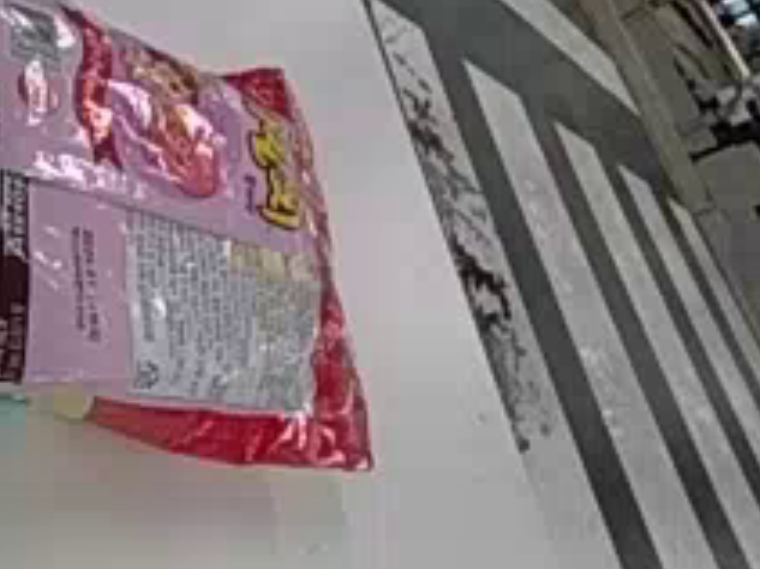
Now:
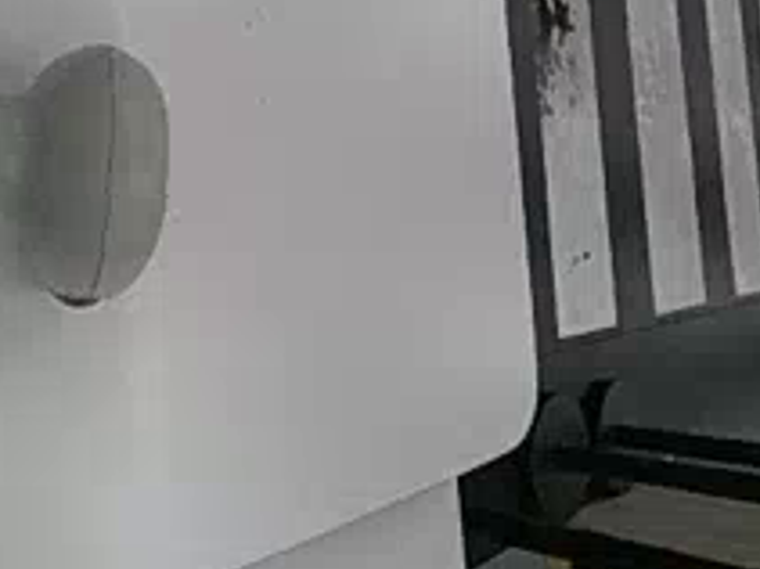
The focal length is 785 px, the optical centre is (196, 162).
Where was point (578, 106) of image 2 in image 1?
[551, 431]
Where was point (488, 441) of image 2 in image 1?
out of view
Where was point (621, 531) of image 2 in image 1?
out of view
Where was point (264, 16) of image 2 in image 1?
out of view
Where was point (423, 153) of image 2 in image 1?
out of view
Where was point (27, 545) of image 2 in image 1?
out of view
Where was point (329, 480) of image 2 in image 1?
out of view
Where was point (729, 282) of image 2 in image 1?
out of view
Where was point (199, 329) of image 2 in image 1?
out of view
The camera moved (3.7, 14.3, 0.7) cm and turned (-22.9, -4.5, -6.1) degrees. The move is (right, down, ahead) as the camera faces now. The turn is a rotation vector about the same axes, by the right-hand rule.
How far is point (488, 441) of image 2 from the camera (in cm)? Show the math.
Match in image 1: out of view, so can't triangulate
Estimated depth ~ 41.3 cm
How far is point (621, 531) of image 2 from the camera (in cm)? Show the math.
Match in image 1: out of view, so can't triangulate
Estimated depth ~ 192.5 cm
